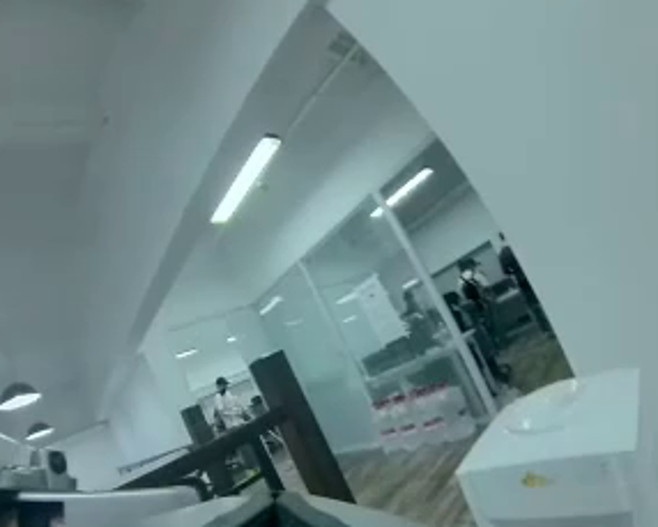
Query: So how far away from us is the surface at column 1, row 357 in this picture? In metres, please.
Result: Approximately 3.52 meters.
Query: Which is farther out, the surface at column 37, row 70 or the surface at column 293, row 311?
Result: The surface at column 293, row 311.
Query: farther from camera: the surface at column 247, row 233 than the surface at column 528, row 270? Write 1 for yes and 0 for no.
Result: 1
